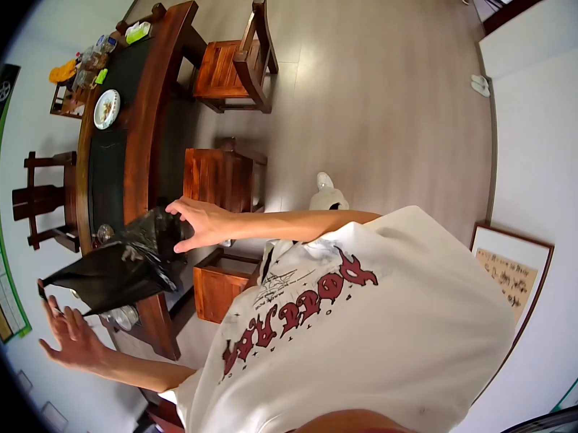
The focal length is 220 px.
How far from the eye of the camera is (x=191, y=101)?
5.042 ft

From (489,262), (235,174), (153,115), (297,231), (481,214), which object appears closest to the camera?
(297,231)

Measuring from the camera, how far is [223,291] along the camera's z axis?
1321 mm

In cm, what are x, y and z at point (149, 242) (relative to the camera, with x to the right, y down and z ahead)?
(-28.9, 5.7, 39.4)

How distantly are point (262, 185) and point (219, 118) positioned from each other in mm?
627

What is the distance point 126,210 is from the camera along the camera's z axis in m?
0.949

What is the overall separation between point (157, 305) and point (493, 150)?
9.900ft

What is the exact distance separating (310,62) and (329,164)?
0.860m

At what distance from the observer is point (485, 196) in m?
1.453

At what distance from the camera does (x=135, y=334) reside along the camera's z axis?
123.2 centimetres

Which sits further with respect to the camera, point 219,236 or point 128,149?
point 128,149

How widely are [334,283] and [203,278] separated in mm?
1238

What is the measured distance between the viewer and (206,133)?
154.7 cm

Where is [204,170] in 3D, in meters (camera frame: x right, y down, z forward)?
(-0.489, -0.257, 1.189)

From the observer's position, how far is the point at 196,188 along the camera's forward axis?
121.3 cm

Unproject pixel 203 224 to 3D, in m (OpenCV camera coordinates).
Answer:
(-0.154, 0.014, 0.381)

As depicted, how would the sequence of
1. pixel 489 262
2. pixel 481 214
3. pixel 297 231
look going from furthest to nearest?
pixel 481 214 > pixel 489 262 > pixel 297 231

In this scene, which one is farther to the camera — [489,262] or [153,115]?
[489,262]

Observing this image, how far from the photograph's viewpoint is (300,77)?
1458 millimetres

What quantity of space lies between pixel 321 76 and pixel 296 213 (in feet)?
5.015

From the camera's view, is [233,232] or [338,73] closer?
[233,232]

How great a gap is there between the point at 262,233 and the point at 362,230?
0.547 ft

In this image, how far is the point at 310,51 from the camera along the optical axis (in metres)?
1.433
